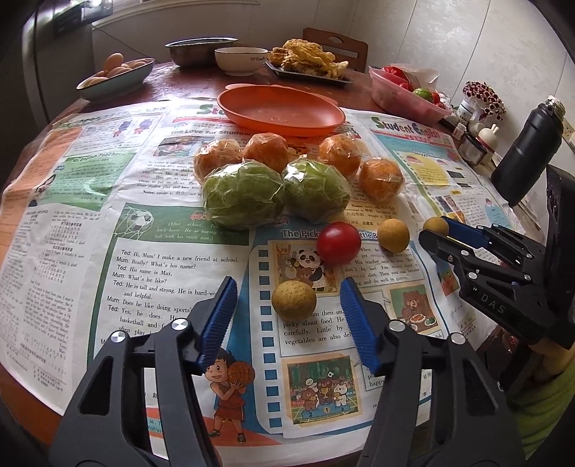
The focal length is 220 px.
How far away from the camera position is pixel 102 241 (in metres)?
0.12

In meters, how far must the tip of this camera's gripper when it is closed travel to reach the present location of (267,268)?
0.02

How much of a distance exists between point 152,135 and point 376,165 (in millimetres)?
242

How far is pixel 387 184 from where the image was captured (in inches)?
6.97

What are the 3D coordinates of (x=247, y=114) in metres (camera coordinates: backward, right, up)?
(-0.253, -0.051, 0.148)

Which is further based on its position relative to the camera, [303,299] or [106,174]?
[106,174]

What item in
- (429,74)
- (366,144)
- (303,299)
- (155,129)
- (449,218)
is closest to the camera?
(303,299)

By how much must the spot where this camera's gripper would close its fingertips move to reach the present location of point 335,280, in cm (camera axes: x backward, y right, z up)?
(-1.2, 3.2, 0.1)

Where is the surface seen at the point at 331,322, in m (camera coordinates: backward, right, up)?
(-0.124, 0.027, -0.056)

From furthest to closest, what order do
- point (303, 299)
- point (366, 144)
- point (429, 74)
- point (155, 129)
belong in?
point (429, 74) > point (366, 144) > point (155, 129) > point (303, 299)

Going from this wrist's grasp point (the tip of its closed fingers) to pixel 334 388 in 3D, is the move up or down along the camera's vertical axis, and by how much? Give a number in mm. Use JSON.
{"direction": "down", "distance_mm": 54}

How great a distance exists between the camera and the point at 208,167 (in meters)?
0.15

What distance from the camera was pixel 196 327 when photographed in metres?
0.07

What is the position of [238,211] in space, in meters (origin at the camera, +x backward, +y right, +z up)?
(-0.130, -0.029, 0.011)

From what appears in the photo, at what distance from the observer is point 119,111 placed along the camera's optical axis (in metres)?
0.23

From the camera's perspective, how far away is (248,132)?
0.744 feet

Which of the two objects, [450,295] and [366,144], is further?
[366,144]

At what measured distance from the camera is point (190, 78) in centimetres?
34.9

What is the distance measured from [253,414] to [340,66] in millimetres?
618

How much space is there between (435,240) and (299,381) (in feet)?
0.50

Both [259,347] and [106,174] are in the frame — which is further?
[106,174]

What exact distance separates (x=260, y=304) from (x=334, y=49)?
1.36 meters

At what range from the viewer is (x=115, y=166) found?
0.17 m

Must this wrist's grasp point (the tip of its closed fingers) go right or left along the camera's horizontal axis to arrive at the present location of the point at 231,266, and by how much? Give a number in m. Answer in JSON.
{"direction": "left", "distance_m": 0.035}

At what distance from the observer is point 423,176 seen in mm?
252

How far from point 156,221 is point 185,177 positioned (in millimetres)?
50

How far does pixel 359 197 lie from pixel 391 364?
0.16 metres
